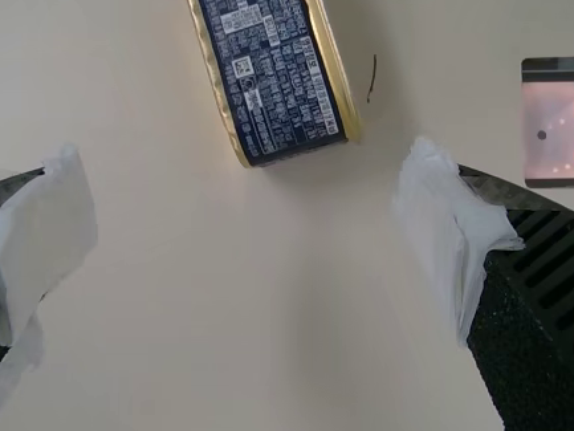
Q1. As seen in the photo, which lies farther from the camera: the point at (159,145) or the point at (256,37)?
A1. The point at (159,145) is more distant.

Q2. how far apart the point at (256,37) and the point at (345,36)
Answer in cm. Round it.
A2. roughly 7cm

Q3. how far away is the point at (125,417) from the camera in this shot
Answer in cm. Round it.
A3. 26cm, roughly.

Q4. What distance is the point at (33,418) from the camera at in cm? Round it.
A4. Roughly 27cm from the viewpoint.

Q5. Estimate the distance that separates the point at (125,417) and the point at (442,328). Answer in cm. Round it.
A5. The distance is about 16cm.

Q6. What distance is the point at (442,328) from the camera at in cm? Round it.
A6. I'd say 25cm.

